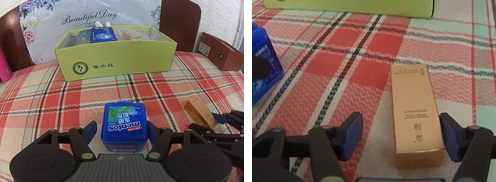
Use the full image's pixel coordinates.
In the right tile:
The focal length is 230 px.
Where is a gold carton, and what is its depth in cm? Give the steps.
Pixel: (417, 114)
Edge pixels: (393, 116), (438, 113)
Span in the image = √((438 - 393)² + (116 - 113)²) = 45 px
Physical span ≈ 2.7 cm
Distance = focal length · physical span / span in the image = 230 · 2.7 / 45 = 13.8 cm
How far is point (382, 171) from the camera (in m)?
0.137
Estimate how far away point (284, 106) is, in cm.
17.8
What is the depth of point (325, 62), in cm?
22.4
